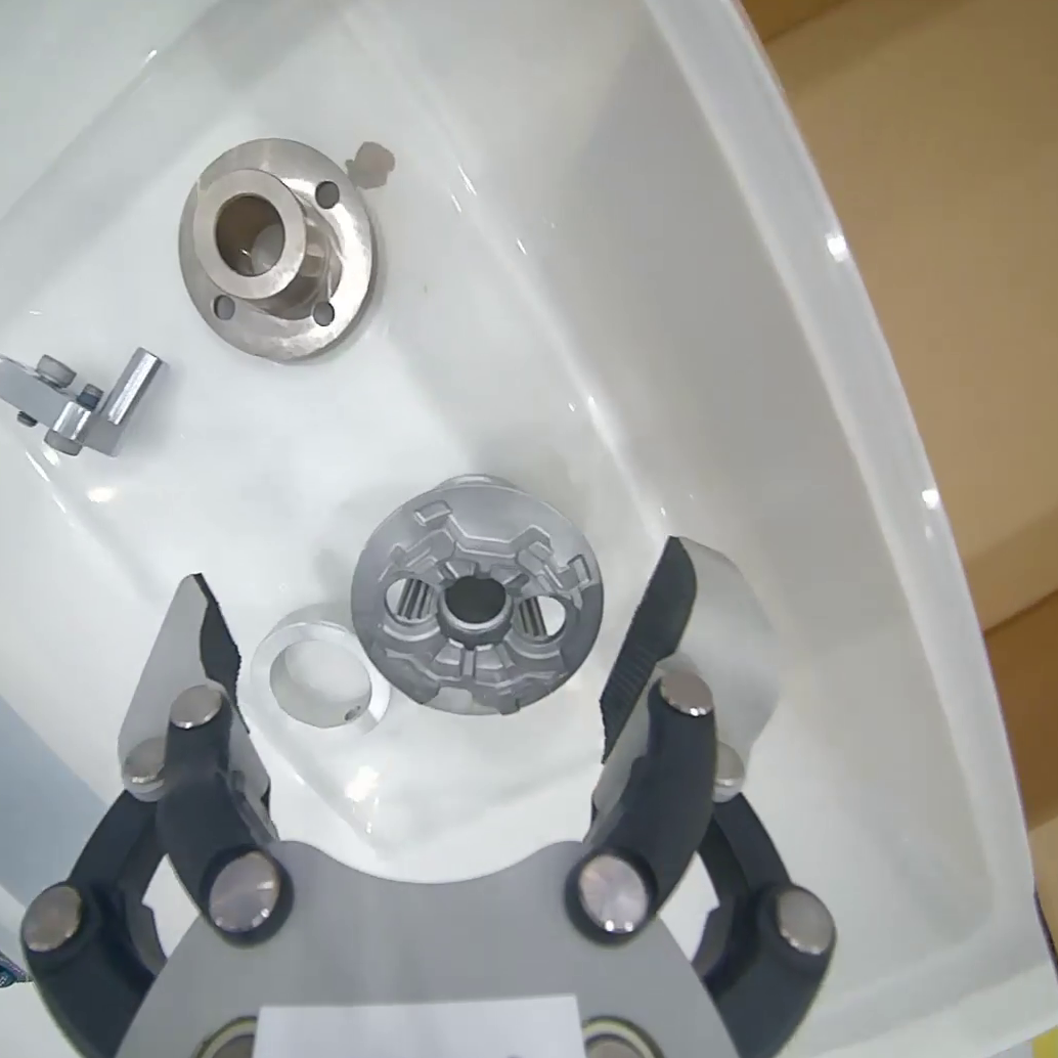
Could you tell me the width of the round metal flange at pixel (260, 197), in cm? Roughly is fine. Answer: 6 cm.
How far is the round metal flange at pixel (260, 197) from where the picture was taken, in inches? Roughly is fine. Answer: 5 in.
